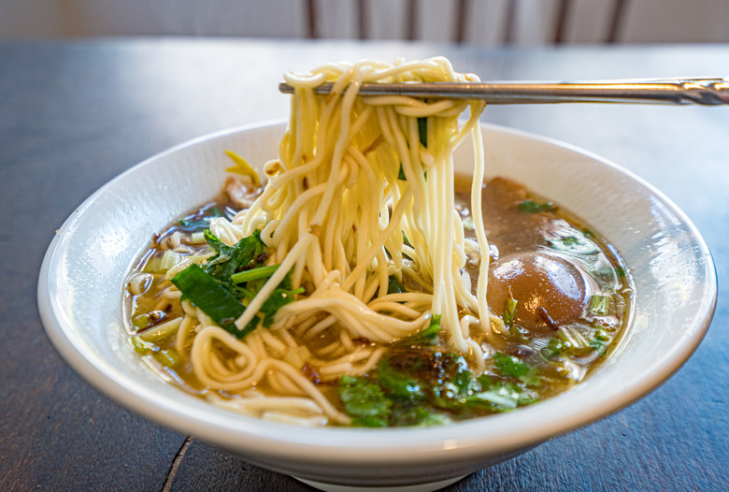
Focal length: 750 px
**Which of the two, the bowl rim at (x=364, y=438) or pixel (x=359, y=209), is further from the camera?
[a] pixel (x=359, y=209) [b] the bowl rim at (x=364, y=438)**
a

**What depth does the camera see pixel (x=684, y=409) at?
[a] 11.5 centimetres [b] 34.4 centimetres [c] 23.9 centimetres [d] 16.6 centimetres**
b

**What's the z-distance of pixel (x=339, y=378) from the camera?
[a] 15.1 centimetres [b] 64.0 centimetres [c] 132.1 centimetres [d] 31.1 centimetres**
d

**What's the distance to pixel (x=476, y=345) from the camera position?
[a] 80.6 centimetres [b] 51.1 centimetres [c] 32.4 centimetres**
c

